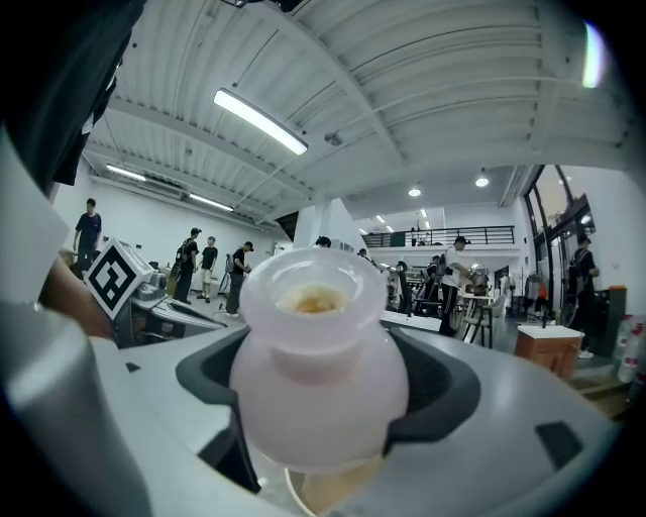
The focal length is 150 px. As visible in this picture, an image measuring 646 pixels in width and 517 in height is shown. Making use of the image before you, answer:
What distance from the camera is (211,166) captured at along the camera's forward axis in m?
2.37

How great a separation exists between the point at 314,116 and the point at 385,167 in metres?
1.20

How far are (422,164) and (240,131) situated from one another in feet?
8.27

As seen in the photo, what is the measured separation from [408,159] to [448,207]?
5.96 metres

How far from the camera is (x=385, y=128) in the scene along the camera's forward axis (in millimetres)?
1282

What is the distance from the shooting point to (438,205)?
18.096 ft

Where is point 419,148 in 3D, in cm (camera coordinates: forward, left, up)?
(154.9, -124.2, 139.8)

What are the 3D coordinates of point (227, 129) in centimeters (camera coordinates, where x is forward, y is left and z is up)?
(157.3, 137.0, 179.9)

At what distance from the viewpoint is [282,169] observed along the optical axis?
2496 mm

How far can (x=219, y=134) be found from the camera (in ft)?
5.39

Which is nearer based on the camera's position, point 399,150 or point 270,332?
point 270,332

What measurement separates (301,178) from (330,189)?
2.020 feet

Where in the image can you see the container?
[318, 369]

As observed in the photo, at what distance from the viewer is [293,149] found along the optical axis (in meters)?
1.65

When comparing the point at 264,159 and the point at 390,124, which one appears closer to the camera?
the point at 390,124

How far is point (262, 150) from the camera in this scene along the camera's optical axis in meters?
2.04

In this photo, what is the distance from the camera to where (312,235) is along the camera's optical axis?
9.128 feet

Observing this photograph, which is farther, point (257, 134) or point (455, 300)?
point (455, 300)
